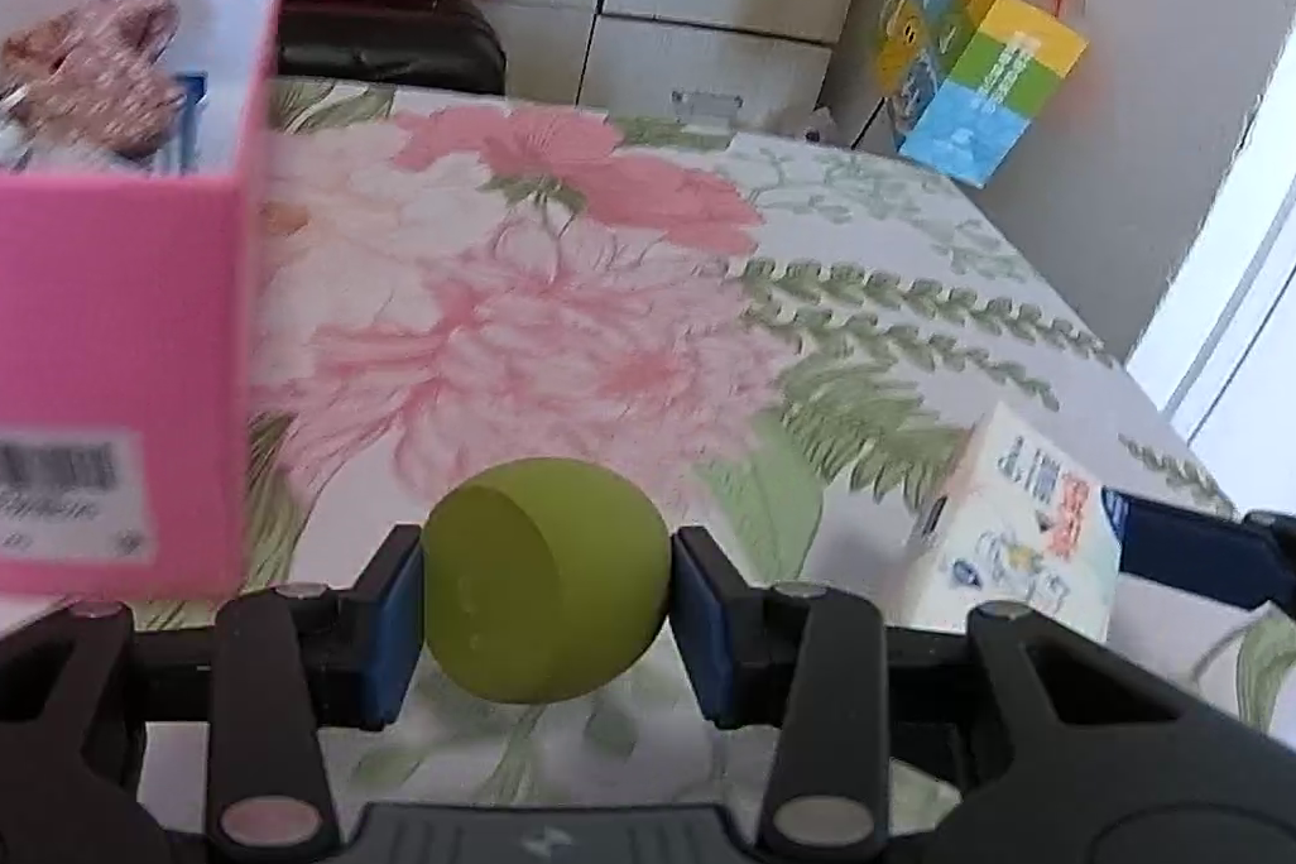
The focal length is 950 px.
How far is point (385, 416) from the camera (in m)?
0.265
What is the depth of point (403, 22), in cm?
88.8
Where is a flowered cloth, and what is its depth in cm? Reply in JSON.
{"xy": [758, 327], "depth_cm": 34.2}
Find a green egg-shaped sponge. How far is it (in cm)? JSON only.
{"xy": [547, 561], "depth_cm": 13.1}
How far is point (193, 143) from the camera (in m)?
0.333
